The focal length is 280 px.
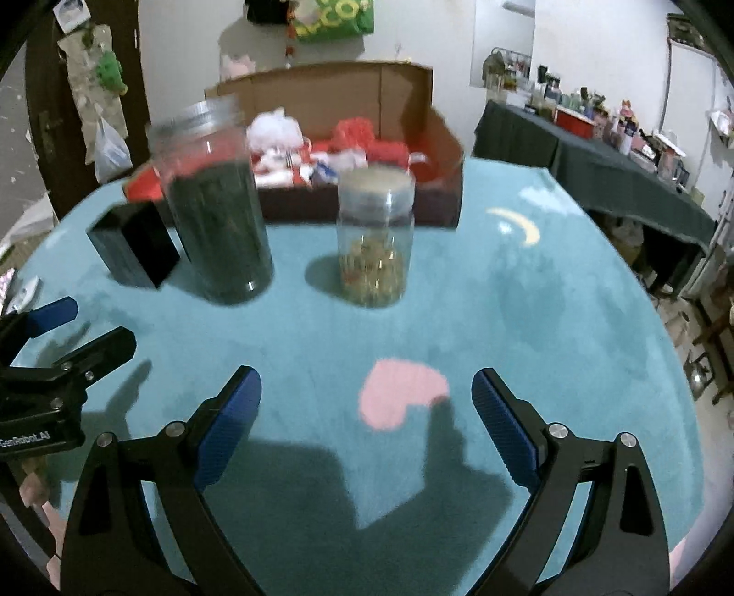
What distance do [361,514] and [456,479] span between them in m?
0.046

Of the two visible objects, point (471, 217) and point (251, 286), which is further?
point (471, 217)

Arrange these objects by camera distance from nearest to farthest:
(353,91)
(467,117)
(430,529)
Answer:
(430,529)
(353,91)
(467,117)

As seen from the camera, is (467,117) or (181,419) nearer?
(181,419)

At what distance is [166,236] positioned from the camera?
0.192 metres

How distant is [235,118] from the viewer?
11.3cm

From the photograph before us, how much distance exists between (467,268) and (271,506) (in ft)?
0.654

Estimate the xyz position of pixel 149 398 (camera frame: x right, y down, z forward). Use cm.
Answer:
(-13.1, 6.4, 12.6)

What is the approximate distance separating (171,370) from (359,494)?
0.428 ft

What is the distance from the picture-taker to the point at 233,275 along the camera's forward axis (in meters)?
0.164

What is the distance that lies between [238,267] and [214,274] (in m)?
0.016

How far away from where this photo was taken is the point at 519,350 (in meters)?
0.153

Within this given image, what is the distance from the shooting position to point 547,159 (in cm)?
60.4

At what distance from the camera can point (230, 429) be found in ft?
0.260

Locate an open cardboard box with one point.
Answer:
[440, 137]

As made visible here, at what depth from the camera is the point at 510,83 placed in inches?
34.76

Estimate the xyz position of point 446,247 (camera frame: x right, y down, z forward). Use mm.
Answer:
(67, -37, 223)

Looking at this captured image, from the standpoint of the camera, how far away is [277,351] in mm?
155
